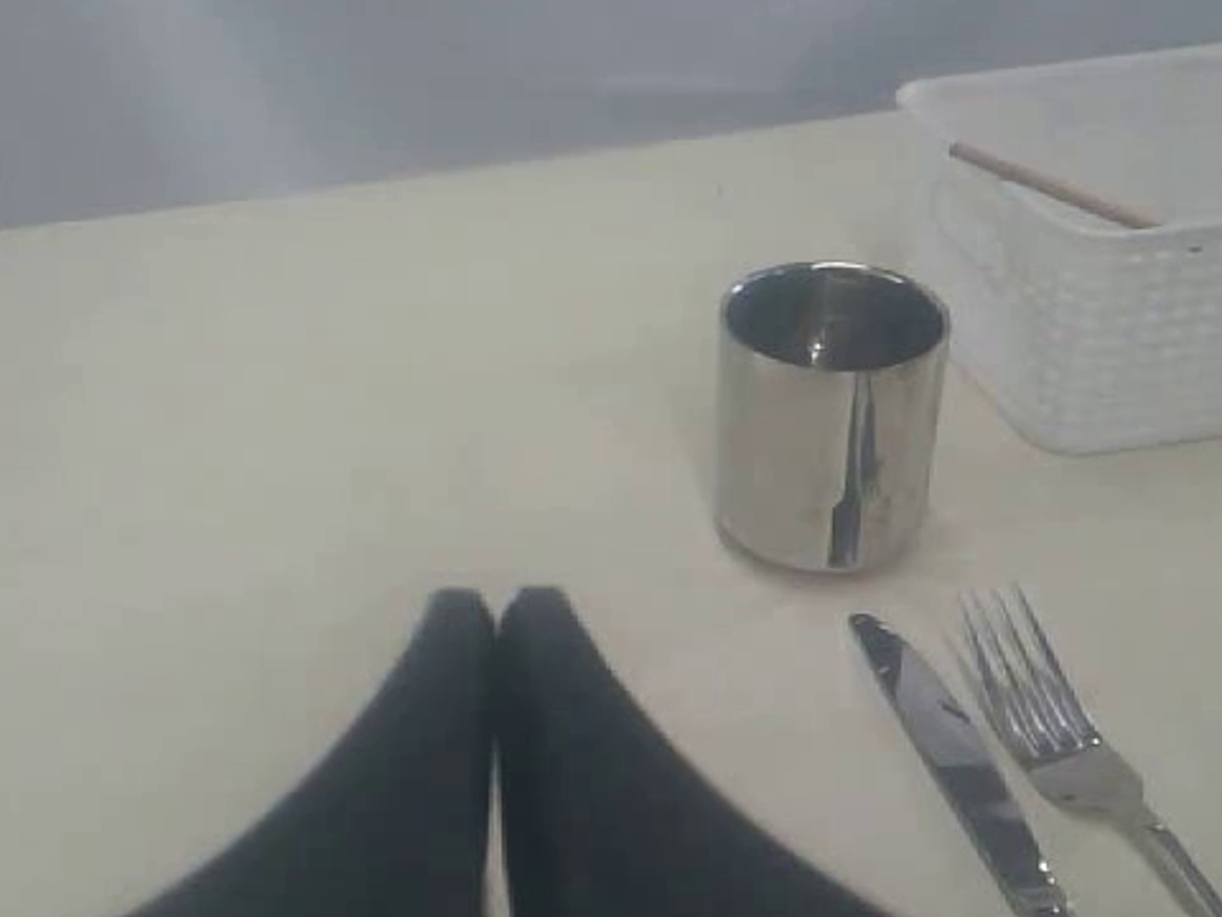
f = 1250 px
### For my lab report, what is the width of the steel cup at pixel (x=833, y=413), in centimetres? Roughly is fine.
6 centimetres

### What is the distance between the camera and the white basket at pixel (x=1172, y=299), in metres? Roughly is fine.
0.40 metres

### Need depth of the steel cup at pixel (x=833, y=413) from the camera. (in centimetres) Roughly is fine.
36 centimetres

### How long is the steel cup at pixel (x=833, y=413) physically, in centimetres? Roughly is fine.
10 centimetres

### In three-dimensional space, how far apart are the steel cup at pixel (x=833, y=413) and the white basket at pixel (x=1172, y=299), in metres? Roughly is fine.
0.13 metres

